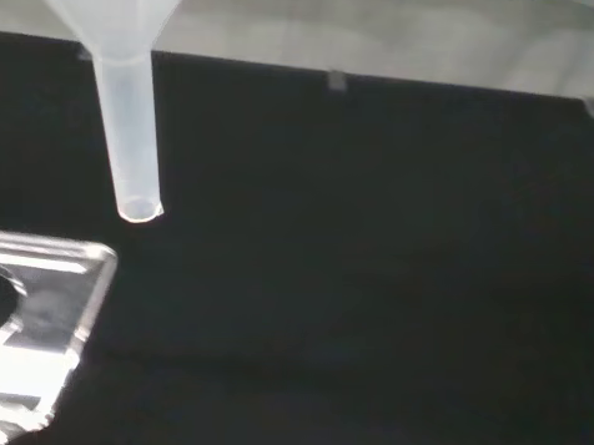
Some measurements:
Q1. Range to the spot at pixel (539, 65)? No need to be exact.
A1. Roughly 1122mm.

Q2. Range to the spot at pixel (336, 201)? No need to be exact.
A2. Roughly 627mm.

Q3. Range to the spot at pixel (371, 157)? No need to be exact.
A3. Roughly 690mm.

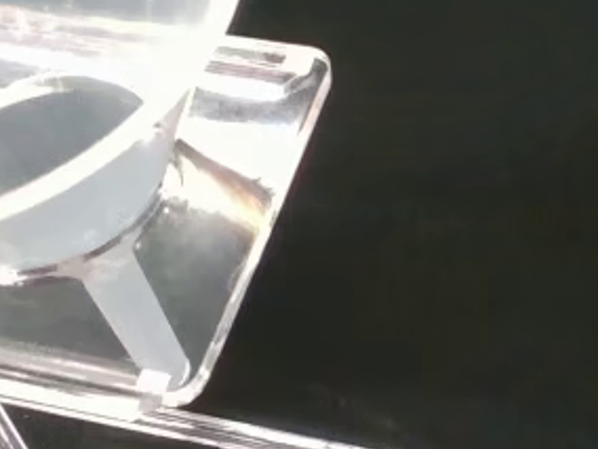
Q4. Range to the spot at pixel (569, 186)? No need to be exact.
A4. Roughly 449mm.

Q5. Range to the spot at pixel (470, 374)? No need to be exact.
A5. Roughly 406mm.

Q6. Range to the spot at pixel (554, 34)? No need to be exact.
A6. Roughly 497mm.

